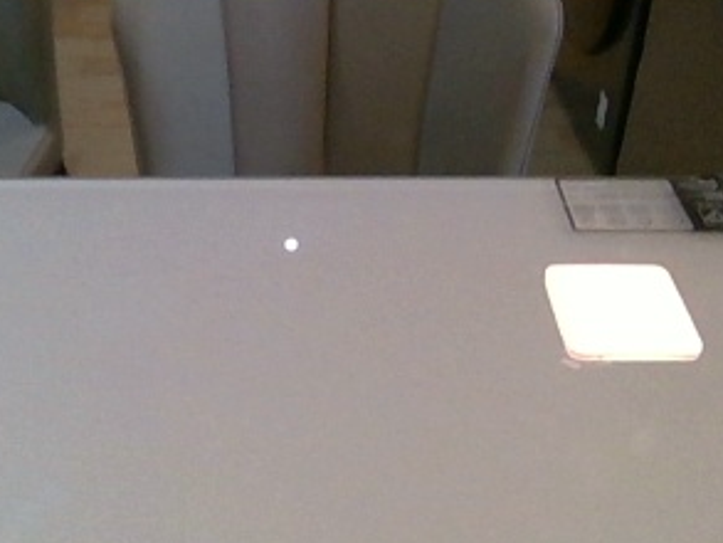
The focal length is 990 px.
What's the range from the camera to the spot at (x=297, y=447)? 23.2 in
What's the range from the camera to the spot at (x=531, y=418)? 24.4 in
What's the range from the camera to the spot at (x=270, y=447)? 23.1 in
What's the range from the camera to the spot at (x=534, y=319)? 27.5 in
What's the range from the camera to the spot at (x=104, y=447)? 22.8 in
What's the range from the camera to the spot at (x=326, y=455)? 23.0 in
